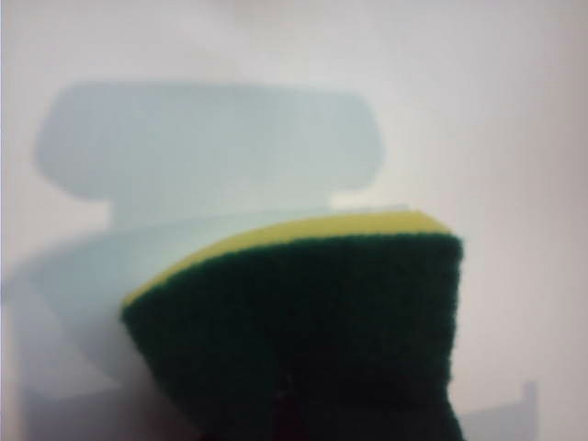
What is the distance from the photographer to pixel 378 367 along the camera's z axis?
3.06 inches

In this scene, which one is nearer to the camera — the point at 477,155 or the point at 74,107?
the point at 74,107

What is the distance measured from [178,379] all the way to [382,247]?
48 mm

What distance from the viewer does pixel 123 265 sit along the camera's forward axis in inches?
3.87

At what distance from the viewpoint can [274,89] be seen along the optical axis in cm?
11.0

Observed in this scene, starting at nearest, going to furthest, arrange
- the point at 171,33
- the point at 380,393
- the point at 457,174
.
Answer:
the point at 380,393 < the point at 171,33 < the point at 457,174

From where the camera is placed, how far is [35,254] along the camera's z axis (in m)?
0.09

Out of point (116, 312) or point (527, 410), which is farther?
point (527, 410)

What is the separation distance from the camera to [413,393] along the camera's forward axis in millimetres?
81

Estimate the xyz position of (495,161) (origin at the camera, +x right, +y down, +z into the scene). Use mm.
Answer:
(59, -18, 128)

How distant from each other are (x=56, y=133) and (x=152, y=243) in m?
0.03

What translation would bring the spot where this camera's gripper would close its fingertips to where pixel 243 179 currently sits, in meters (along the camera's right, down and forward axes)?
(-0.006, -0.049, 0.011)

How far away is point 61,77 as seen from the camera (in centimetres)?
9.6

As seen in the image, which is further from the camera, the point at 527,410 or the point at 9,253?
the point at 527,410

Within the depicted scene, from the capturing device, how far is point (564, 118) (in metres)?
0.14

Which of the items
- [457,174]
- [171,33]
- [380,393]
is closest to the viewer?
[380,393]

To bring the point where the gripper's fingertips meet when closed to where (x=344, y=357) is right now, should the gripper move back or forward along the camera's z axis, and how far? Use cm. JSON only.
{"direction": "back", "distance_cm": 1.8}

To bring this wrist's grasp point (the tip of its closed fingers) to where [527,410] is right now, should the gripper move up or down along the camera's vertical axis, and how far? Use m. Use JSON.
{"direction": "down", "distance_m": 0.020}

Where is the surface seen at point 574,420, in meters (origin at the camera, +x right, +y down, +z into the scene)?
(0.087, 0.063, 0.132)

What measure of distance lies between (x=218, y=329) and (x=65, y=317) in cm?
4.0

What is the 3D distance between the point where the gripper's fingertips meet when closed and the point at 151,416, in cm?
2.8

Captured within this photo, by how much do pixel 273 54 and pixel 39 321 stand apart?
85 mm

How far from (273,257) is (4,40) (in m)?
0.08

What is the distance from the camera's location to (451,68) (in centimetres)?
12.5

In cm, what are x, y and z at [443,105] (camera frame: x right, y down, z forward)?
(4.2, -3.4, 12.3)

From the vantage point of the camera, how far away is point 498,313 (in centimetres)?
12.6

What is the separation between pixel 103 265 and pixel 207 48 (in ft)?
0.19
